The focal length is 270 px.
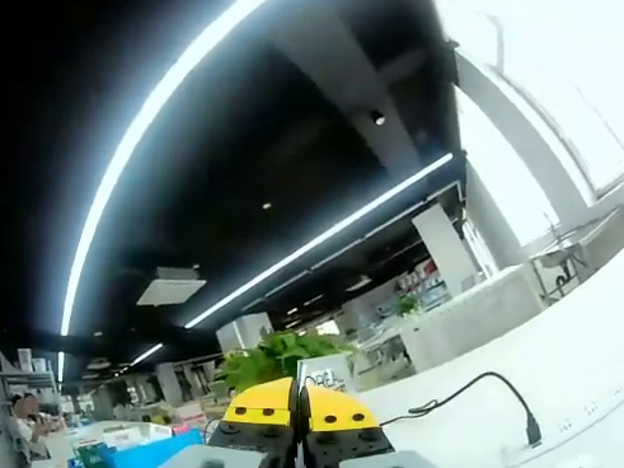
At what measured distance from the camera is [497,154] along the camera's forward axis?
96.98 inches

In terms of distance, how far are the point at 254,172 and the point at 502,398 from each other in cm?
271.9

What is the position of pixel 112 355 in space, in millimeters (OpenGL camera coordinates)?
(-4588, -2669, -4438)

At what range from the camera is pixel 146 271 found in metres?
3.259

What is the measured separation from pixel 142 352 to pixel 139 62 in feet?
17.486

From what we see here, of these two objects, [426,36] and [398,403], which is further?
[426,36]

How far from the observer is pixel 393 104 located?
2.534 m

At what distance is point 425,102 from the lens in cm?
262.6

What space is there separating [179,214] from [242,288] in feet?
7.063

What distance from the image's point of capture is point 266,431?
62 millimetres

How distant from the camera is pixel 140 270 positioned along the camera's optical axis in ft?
10.421

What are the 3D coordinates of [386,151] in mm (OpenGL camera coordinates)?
(927, 1029, -3166)

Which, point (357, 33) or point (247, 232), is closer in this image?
point (357, 33)

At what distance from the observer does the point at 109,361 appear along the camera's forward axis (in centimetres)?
436.7

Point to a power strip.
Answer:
(589, 417)

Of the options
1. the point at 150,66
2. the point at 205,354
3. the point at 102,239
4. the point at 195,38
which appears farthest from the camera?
the point at 205,354

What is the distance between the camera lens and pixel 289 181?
3020mm

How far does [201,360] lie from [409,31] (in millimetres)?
5785
